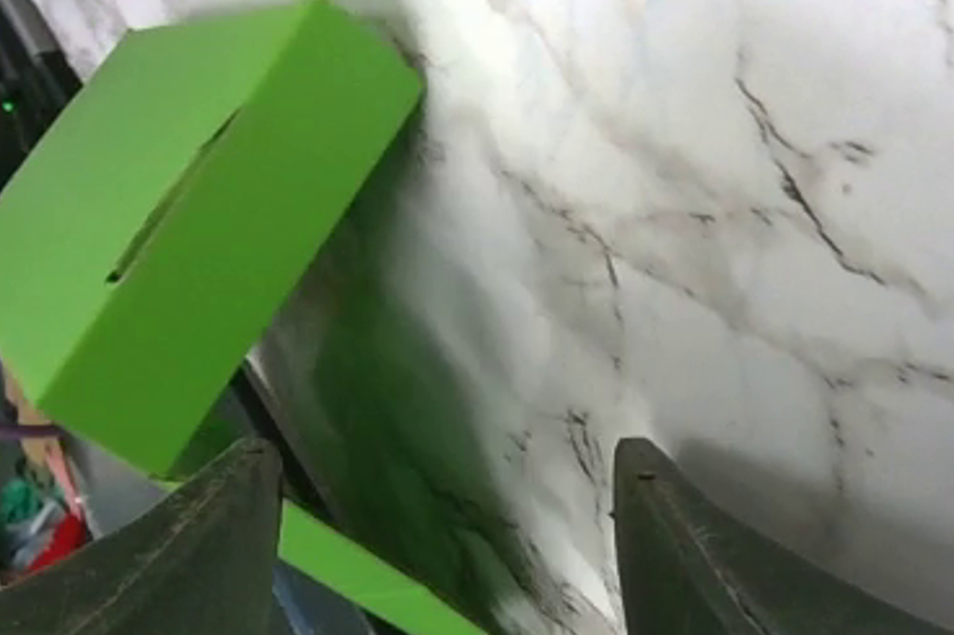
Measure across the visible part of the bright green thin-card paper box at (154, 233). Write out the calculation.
Physical size ≈ 7.9 cm
Opposite edges: (50, 415), (285, 6)
Size in the image = √((285 - 50)² + (415 - 6)²) = 472 px
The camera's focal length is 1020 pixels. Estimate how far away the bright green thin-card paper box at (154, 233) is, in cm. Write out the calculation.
Distance from the camera = focal length · physical size / size in the image = 1020 · 7.9 / 472 = 17.1 cm
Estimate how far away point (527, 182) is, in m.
0.162
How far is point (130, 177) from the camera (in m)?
0.185
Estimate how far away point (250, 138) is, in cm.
16.6
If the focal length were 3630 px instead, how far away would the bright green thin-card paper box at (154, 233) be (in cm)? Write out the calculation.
Distance from the camera = focal length · physical size / size in the image = 3630 · 7.9 / 472 = 60.8 cm
